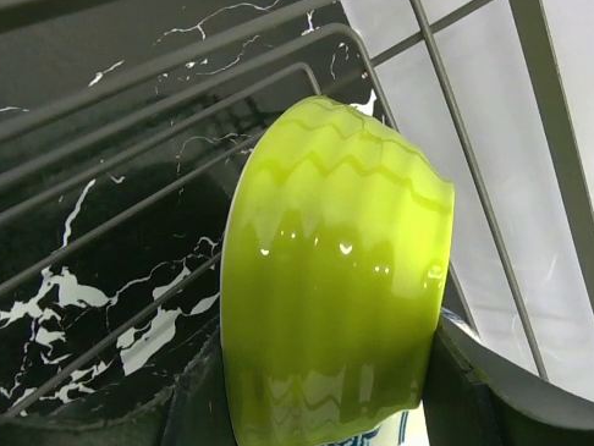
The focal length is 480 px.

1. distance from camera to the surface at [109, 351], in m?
0.176 metres
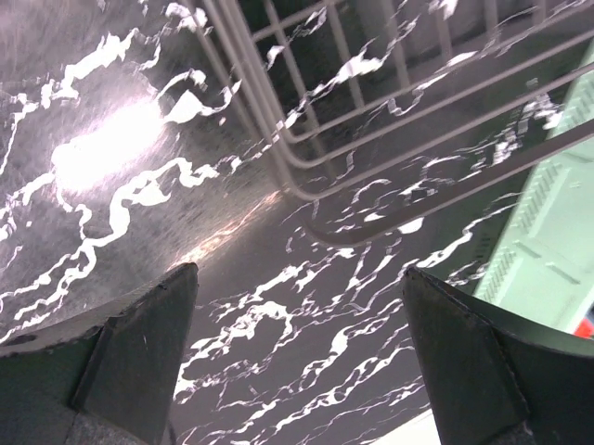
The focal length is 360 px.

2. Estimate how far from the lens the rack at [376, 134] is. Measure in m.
0.254 metres
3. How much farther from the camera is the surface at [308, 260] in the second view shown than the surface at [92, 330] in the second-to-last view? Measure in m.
0.118 metres
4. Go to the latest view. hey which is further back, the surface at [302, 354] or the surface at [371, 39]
The surface at [302, 354]
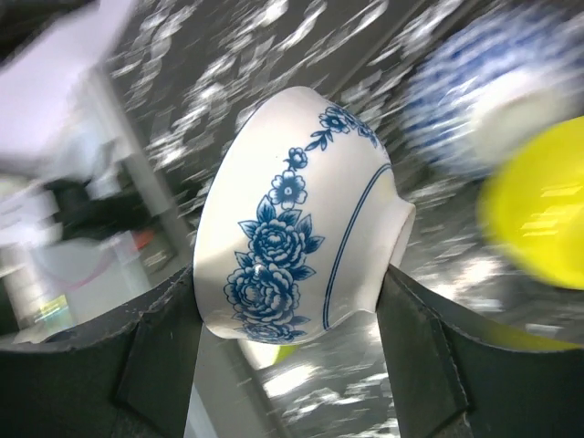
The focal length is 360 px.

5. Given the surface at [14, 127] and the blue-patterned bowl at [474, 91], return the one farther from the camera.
The surface at [14, 127]
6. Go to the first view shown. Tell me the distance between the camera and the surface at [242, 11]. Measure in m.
0.222 metres
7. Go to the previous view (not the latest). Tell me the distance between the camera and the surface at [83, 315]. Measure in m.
0.092 metres
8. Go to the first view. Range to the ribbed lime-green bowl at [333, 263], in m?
0.103 metres
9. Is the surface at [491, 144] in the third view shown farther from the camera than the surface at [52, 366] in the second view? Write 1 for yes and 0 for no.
1
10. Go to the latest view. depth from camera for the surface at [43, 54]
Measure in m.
0.606 metres
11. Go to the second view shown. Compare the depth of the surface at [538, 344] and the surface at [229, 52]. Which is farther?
The surface at [229, 52]
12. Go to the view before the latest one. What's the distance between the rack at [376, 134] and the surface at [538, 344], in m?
0.205 metres
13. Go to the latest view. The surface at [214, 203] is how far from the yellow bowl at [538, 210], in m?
0.198 metres
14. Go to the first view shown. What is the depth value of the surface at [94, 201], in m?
0.177 metres
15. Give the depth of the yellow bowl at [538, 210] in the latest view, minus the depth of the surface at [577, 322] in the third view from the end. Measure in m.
-0.057 metres
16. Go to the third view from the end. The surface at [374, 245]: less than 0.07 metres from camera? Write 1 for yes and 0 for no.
0
